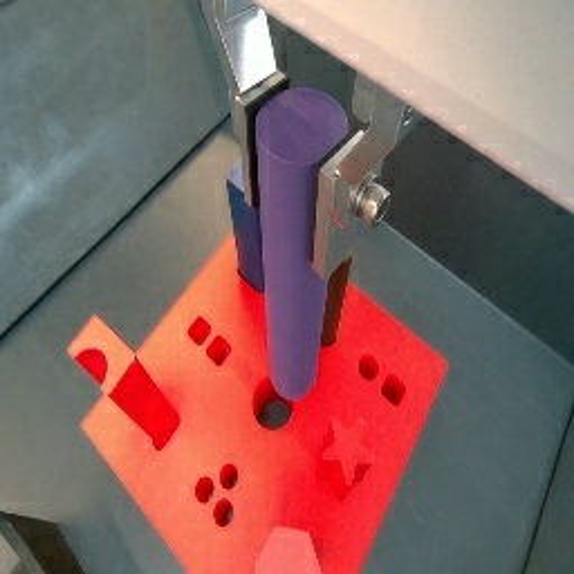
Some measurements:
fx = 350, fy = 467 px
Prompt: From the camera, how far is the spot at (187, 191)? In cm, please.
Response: Maybe 46.2 cm.

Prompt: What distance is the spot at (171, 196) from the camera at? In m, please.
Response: Roughly 0.460 m.

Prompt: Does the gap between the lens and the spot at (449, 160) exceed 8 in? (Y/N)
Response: Y

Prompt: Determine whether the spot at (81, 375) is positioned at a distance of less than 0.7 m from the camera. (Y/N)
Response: Y

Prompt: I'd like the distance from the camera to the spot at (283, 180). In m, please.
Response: Somewhere near 0.122 m.

